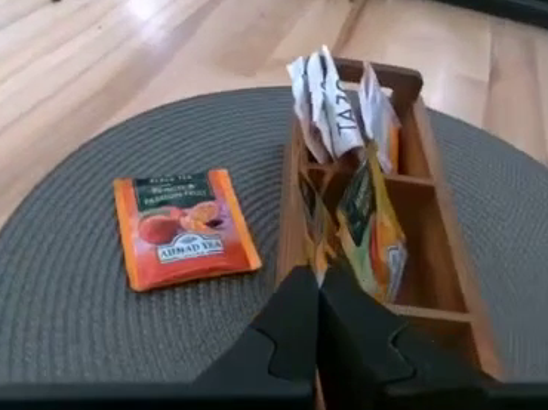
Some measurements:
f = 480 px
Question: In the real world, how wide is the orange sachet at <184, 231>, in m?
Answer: 0.063

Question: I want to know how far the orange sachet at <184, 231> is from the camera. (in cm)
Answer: 24.9

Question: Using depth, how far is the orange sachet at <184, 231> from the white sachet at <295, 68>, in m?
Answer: 0.105

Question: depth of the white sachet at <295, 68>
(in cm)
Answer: 25.9

